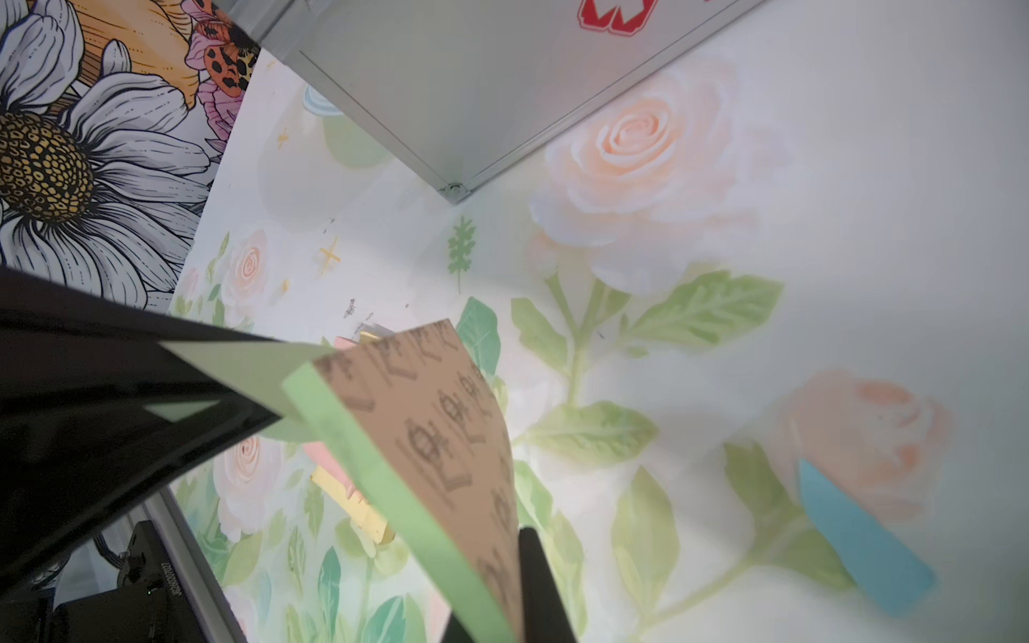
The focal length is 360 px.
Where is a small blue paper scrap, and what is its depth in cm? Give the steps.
Pixel: (891, 574)
Endpoints: (838, 554), (873, 517)
Span in the image = √((873 − 838)² + (554 − 517)²) = 51 px
Physical span ≈ 1.6 cm
Depth = focal length × physical span ÷ span in the image = 360 × 1.6 ÷ 51 = 11.3 cm
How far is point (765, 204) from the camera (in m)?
0.152
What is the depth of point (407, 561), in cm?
21.1
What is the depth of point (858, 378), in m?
0.128
